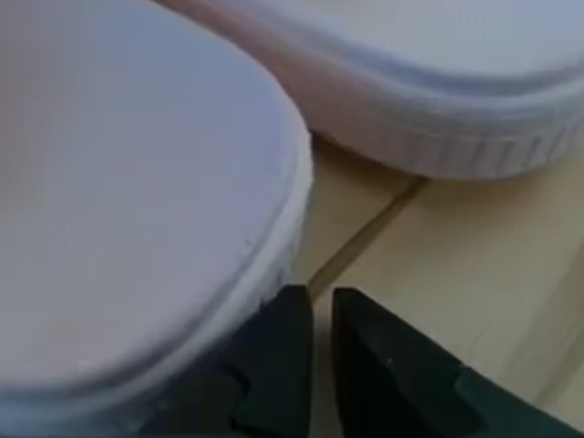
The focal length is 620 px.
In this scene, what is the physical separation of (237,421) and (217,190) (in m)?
0.041

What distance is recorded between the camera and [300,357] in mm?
79

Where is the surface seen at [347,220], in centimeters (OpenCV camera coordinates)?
(1.1, 0.0, 12.5)

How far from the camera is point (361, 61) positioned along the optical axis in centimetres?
10.9

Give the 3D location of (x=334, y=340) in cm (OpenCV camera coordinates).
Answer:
(0.7, 2.0, 10.1)

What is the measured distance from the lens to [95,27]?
10.7 centimetres

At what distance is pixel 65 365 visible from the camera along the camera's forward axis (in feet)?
0.263

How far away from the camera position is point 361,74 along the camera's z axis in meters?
0.110

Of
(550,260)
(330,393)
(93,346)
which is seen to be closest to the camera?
(93,346)

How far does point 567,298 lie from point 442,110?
0.046 meters

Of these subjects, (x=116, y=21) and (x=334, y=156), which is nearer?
(x=116, y=21)

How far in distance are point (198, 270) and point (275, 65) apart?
48 millimetres

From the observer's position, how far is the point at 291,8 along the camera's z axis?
11.2cm

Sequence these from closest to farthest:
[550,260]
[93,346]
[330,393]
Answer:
1. [93,346]
2. [330,393]
3. [550,260]

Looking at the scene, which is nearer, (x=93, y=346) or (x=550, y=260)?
(x=93, y=346)

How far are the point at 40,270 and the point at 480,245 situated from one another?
0.085 m

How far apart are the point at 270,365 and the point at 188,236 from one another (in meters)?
0.025

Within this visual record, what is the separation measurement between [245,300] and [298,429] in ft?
0.097

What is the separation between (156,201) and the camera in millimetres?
92

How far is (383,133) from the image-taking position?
117mm

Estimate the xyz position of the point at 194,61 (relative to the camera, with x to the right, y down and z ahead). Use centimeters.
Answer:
(-1.7, -2.7, 10.5)

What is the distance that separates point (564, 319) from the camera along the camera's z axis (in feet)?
0.394

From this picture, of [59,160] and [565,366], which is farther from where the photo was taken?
[565,366]
